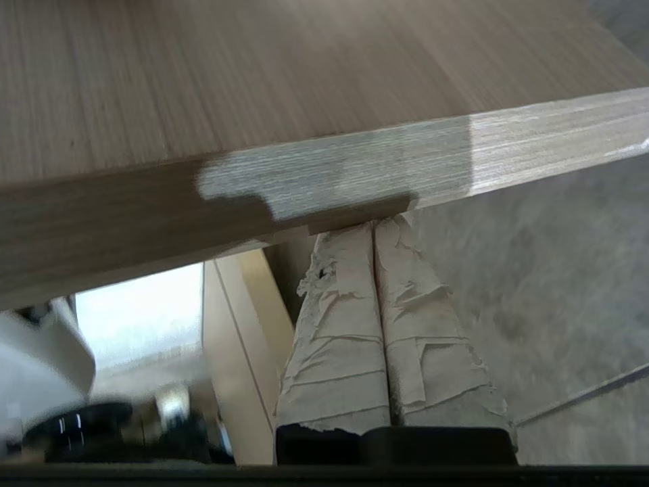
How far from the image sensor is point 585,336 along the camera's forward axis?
0.967 feet

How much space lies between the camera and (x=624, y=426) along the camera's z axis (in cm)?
28.0

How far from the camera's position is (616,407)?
0.28 metres

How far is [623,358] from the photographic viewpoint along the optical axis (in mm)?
273

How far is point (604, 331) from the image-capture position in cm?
28.2

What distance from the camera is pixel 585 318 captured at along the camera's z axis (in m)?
0.29

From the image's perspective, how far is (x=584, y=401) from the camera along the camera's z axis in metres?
0.30

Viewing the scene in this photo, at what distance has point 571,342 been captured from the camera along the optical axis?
0.30m
